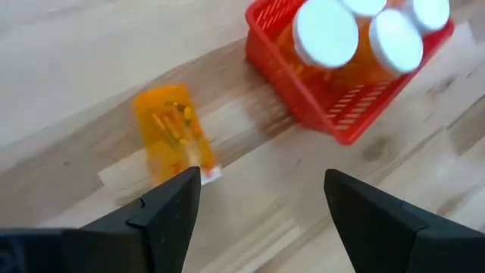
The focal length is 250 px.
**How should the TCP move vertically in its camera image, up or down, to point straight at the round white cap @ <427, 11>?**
up

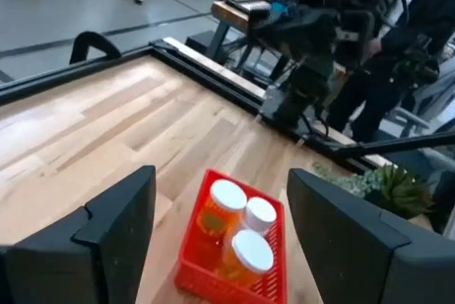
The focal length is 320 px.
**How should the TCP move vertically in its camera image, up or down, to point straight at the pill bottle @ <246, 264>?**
down

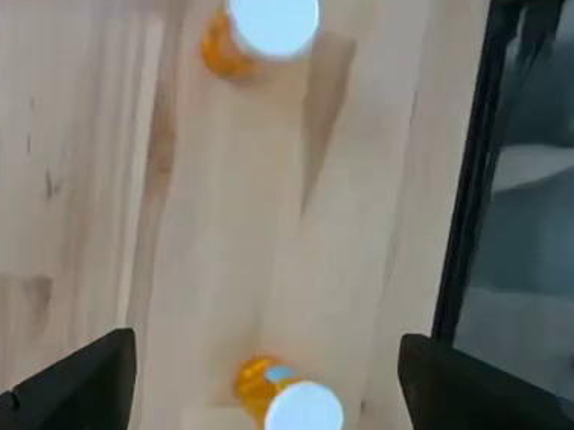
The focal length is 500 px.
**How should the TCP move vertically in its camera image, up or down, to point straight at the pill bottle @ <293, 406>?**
down

